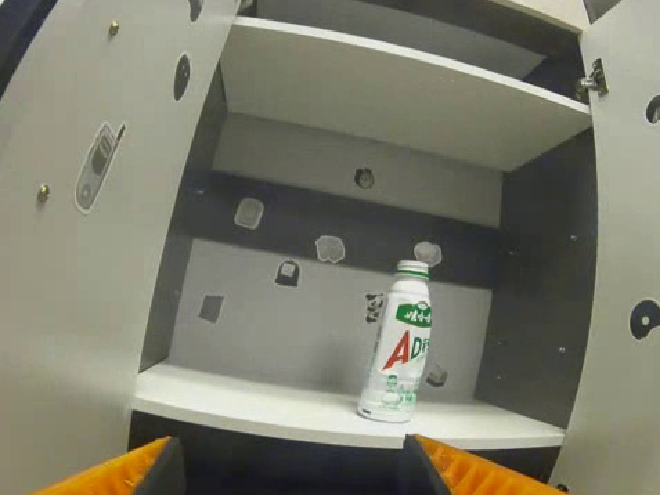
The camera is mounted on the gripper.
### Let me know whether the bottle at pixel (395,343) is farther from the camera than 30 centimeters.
yep

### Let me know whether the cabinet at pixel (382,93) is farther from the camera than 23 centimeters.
yep

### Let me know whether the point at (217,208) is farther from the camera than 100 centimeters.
nope

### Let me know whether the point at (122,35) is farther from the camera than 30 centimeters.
nope

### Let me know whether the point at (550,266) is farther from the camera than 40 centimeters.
yep

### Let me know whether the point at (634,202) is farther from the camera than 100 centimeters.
nope

